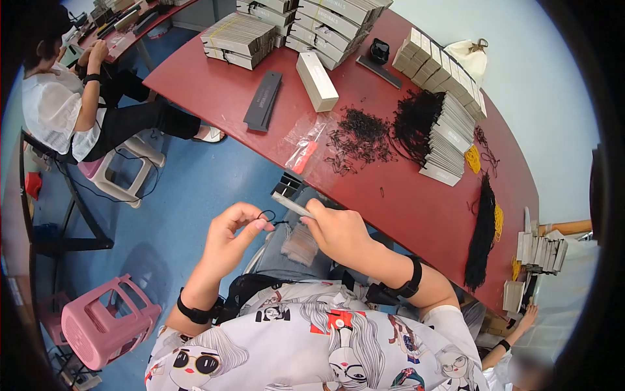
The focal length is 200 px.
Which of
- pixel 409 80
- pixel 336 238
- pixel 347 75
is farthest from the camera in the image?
pixel 409 80

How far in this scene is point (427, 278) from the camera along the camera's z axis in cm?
26.8

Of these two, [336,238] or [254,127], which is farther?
[254,127]

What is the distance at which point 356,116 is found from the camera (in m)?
0.36

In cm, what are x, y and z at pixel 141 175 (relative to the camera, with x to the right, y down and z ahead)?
(-87.3, -10.7, 84.7)

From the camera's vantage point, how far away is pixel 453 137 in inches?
14.33

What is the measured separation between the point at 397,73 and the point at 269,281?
25.95 inches

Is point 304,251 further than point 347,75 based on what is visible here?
Yes

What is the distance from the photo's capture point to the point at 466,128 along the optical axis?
1.215 ft

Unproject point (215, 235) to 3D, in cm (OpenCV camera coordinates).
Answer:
(-11.1, 5.4, 24.3)

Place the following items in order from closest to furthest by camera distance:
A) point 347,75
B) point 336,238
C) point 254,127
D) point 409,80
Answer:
point 336,238 → point 254,127 → point 347,75 → point 409,80

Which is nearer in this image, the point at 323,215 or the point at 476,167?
the point at 323,215

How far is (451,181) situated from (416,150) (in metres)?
0.12

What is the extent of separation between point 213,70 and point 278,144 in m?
0.23

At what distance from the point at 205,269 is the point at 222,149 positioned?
3.205 ft

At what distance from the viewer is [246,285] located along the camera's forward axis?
49.3cm

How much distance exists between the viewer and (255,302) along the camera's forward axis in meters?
0.38

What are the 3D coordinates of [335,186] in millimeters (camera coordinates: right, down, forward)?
(58, -13, 325)

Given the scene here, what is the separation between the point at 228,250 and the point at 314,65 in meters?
0.35

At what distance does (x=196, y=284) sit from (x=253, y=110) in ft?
0.94

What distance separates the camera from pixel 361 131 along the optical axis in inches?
14.08

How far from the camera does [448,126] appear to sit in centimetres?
35.3

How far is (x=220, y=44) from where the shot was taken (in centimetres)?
28.6
